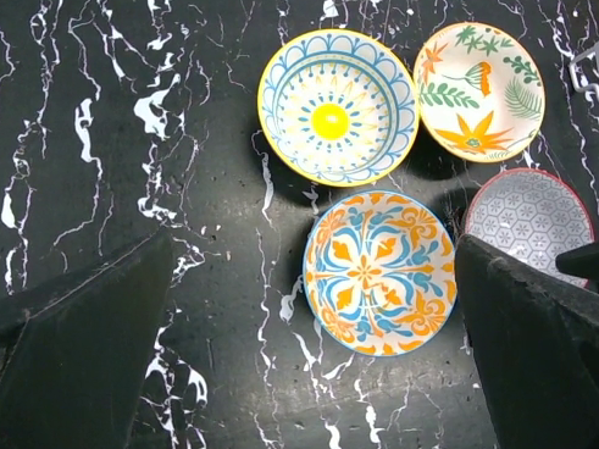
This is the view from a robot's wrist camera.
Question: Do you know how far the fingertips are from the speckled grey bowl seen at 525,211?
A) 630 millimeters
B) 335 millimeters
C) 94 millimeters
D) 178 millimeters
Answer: B

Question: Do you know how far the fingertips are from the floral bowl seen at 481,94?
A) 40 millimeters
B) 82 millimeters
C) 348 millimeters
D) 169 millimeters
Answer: C

